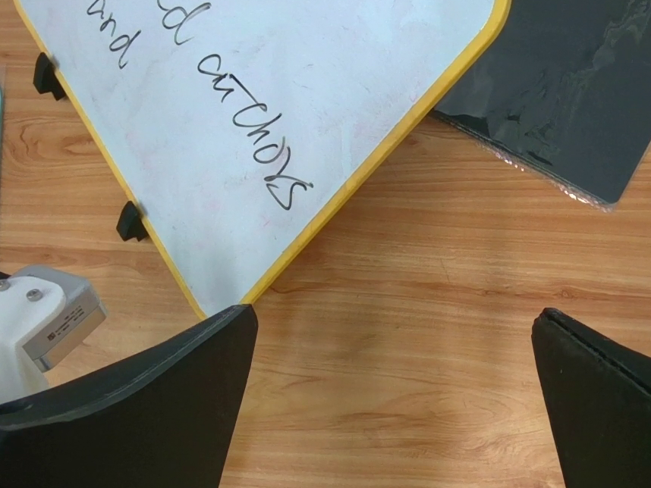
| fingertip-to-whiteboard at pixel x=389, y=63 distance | 0.134m |
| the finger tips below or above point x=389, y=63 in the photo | below |
